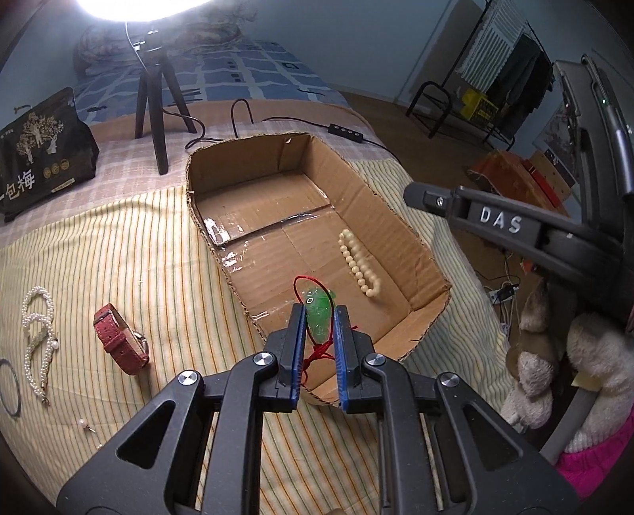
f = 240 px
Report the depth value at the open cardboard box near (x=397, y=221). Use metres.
0.25 metres.
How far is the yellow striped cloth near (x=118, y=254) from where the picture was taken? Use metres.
0.20 metres.
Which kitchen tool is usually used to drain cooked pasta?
A colander
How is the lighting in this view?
A bright lamp at the top lights the nearby surface well, while the far right of the room is dimmer.
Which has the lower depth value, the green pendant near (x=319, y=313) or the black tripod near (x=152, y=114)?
The green pendant.
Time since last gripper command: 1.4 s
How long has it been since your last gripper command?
1.4 seconds
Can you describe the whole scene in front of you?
My gripper is holding a green pendant on a red cord over an open cardboard box that has a beaded string inside. The box sits on a striped cloth, with a red-strapped watch, a pearl strand and a bangle to its left. Behind it are a lamp on a black tripod, a bed with blue bedding and a rack with clothes.
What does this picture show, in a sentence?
It shows a gripper holding a green pendant by a cardboard box on a striped cloth, with other jewelry lying nearby in a bedroom.
